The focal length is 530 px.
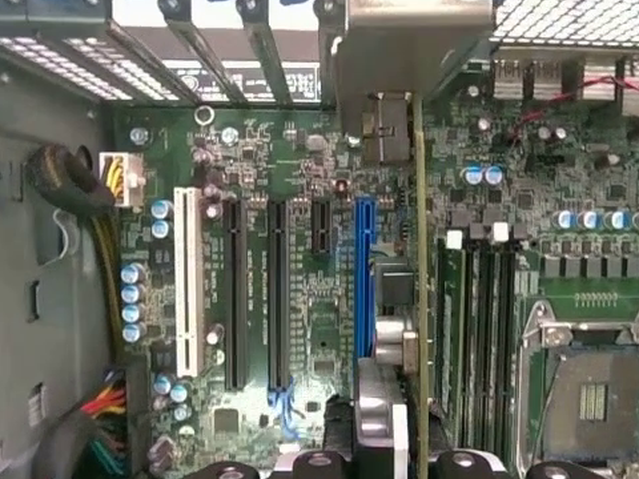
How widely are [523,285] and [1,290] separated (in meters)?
0.216

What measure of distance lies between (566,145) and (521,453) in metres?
0.153

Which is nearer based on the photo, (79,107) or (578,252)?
(79,107)

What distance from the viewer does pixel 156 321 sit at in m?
0.252

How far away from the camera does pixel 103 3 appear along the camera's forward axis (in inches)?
5.50

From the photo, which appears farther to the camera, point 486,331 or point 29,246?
point 486,331

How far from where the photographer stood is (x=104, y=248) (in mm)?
242

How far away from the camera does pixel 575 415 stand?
0.250m

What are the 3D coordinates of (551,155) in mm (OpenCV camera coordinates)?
(112, -41, 246)

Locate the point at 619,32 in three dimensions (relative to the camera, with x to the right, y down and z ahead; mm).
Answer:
(114, -79, 193)

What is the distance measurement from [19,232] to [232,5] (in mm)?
110

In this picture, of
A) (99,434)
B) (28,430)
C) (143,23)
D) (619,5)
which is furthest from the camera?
(99,434)

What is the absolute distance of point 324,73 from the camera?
0.642 ft

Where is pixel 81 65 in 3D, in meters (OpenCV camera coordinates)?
(-0.080, -0.059, 0.183)

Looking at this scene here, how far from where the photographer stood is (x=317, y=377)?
0.253 m

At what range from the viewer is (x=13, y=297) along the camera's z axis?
0.601 feet

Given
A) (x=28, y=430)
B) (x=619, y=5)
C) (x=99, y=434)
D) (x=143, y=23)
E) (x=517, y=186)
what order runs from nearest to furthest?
(x=143, y=23), (x=619, y=5), (x=28, y=430), (x=99, y=434), (x=517, y=186)

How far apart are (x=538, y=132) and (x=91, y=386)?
232 millimetres

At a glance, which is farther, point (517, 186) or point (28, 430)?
point (517, 186)

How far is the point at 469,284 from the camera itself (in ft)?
0.808

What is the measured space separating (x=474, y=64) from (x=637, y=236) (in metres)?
0.119

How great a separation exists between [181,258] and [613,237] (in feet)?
0.677

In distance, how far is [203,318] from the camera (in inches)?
9.82
